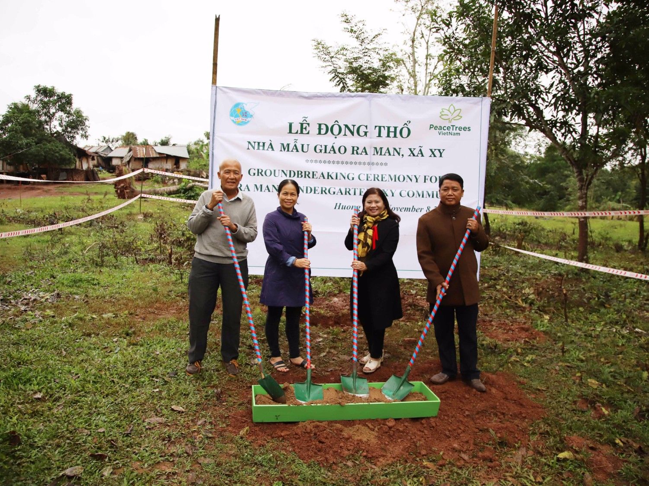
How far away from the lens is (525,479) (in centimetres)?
296

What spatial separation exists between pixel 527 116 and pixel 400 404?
6038 mm

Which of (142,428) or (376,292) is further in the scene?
(376,292)

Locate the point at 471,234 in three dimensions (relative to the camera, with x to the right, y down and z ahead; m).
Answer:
(1.23, -0.07, 4.02)

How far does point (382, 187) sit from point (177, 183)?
50.3ft

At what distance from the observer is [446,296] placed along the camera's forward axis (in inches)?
159

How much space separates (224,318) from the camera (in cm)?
425

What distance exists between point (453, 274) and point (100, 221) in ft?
31.9

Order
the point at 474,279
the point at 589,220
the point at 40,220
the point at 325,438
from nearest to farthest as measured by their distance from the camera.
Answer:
the point at 325,438 → the point at 474,279 → the point at 40,220 → the point at 589,220

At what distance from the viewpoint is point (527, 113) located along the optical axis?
774cm

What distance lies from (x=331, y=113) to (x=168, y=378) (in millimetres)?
3151

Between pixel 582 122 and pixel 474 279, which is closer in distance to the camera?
pixel 474 279

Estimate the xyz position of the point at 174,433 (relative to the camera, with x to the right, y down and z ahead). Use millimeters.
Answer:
(-1018, 1296, 3242)

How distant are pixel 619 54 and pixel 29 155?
28329mm

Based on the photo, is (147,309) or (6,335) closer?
(6,335)

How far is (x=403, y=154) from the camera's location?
5.29 m

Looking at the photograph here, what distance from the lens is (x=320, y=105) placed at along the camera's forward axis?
5207 mm

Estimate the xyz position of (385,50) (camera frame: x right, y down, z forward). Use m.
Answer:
(1.57, -4.91, 12.17)

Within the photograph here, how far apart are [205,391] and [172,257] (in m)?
4.98

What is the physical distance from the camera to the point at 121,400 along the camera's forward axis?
364cm

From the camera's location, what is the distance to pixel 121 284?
687cm

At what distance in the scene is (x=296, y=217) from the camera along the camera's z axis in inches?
168

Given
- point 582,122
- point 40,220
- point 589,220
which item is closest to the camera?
point 582,122
